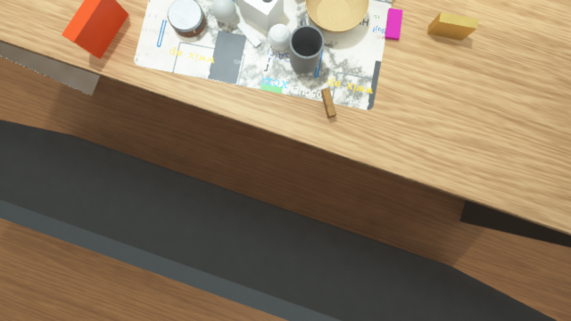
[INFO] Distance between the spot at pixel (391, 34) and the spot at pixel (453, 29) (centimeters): 14.1 cm
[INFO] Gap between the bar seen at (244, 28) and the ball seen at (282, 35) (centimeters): 2.4 cm
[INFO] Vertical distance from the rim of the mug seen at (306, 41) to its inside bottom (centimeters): 7.9 cm
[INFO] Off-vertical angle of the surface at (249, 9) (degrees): 1°
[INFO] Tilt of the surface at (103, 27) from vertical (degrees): 0°
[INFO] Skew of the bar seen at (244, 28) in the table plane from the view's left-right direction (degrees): 50°
